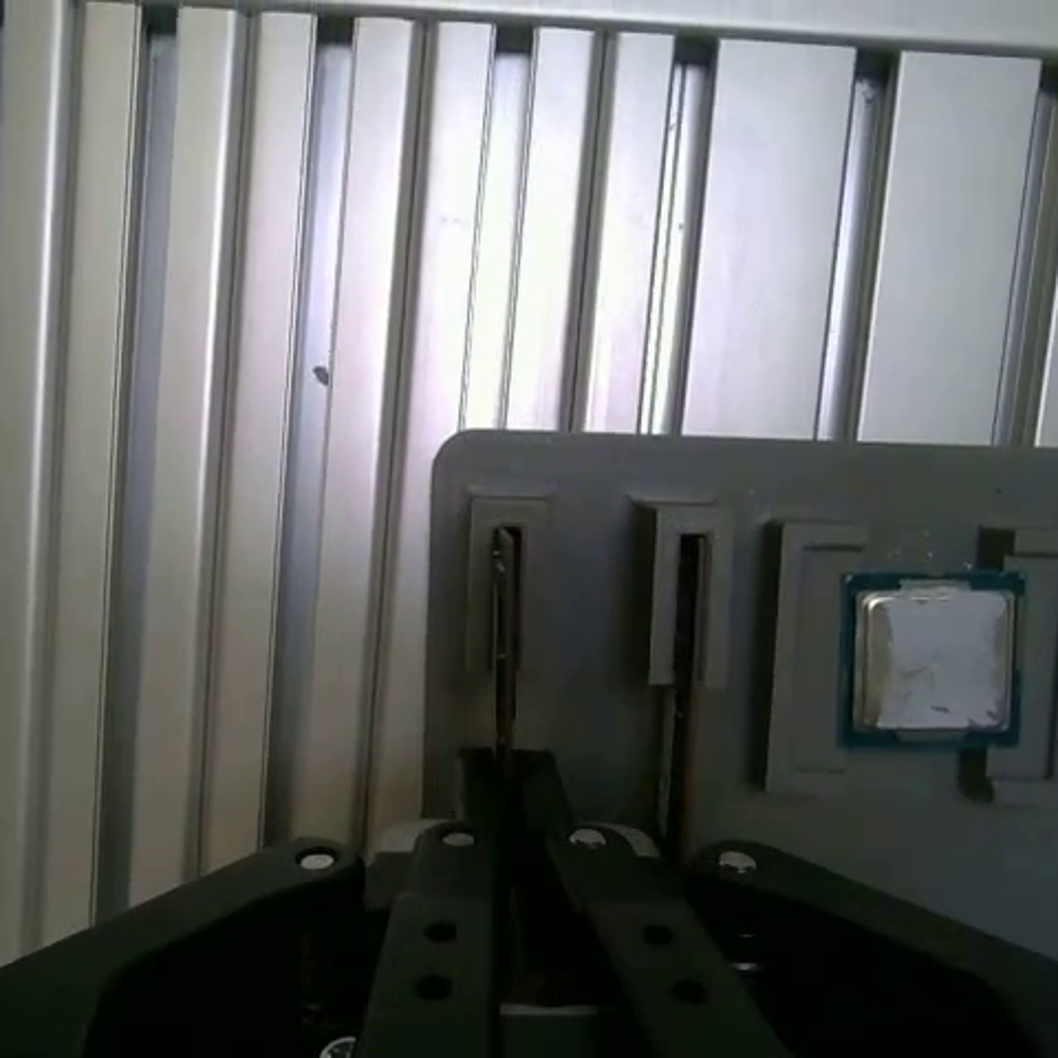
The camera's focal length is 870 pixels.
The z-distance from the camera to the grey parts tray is 17 centimeters.
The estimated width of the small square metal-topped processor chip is 4 centimeters.
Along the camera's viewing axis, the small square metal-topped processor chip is 18 centimeters out.
